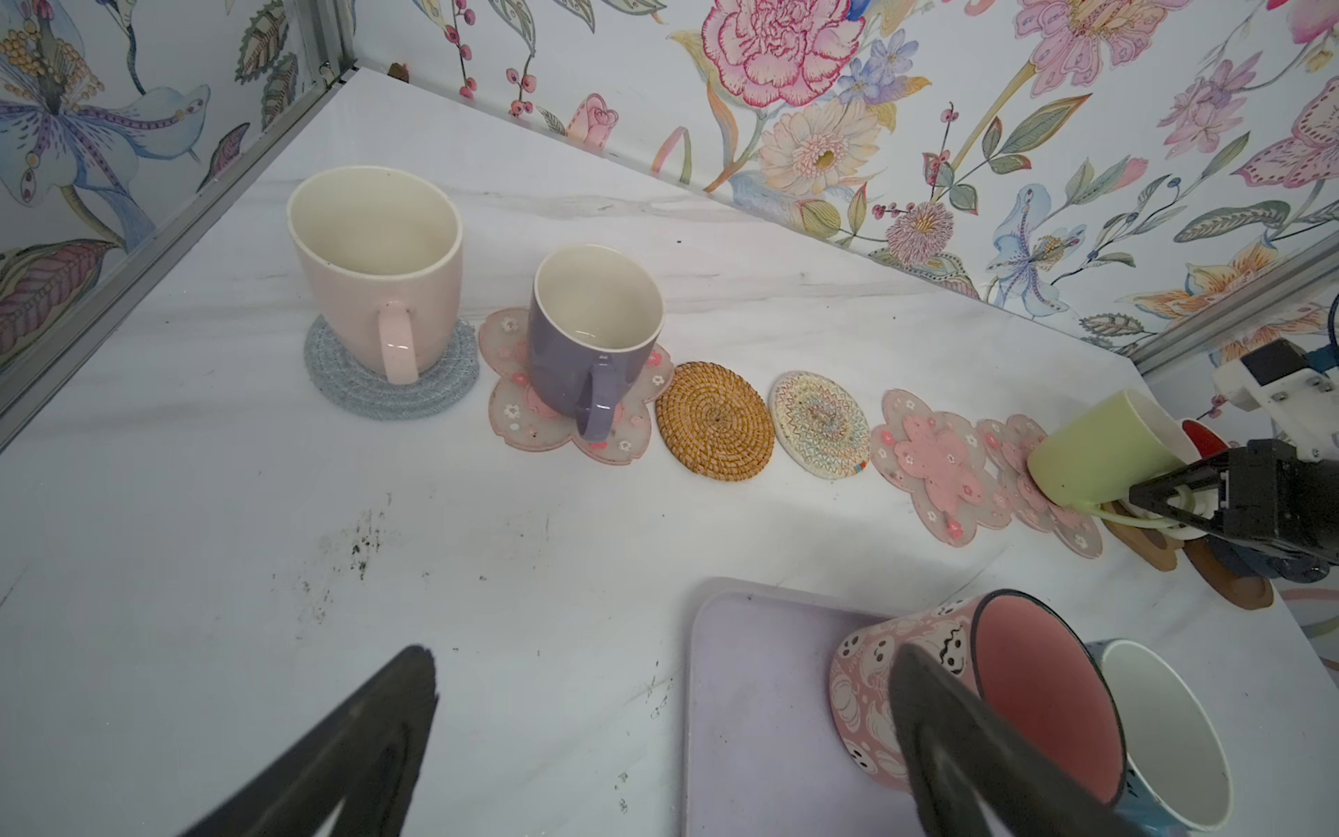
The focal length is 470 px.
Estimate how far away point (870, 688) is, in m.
0.272
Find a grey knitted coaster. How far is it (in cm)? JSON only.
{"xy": [337, 384], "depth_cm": 30.3}
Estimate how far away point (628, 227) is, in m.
0.490
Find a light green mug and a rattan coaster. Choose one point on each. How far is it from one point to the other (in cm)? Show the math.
Light green mug: at (1109, 448), depth ≈ 42.2 cm
Rattan coaster: at (713, 420), depth ≈ 39.1 cm
Gap in the image plane ≈ 36.1 cm
Depth gap = 42.2 - 39.1 = 3.1 cm
Distance = √(gap in the image plane² + depth gap²) = √(36.1² + 3.1²) = 36.2 cm
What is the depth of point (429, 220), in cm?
27.9
